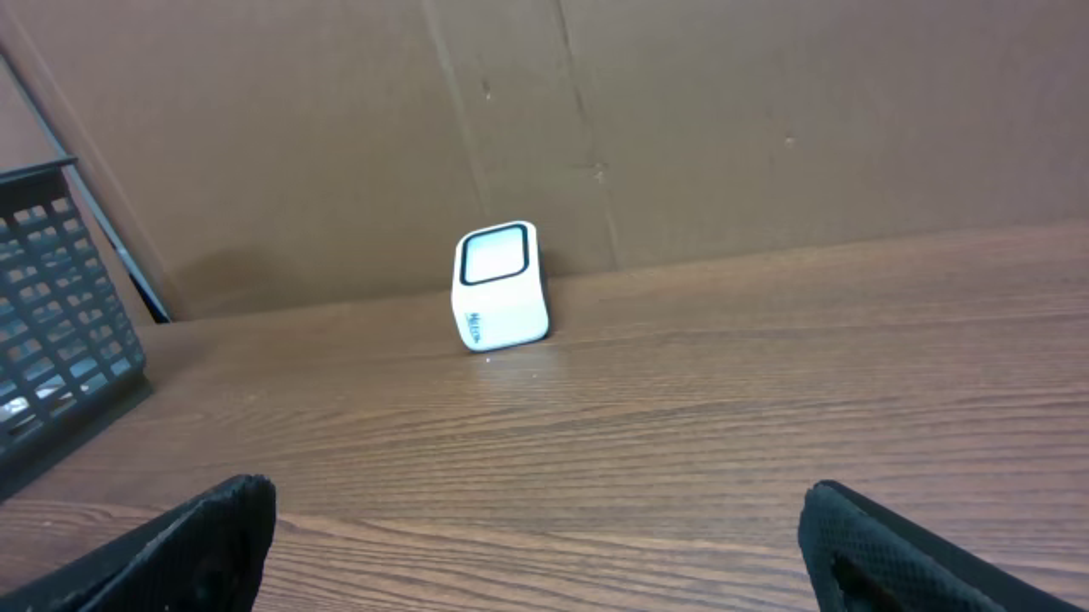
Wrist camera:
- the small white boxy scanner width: 91 mm
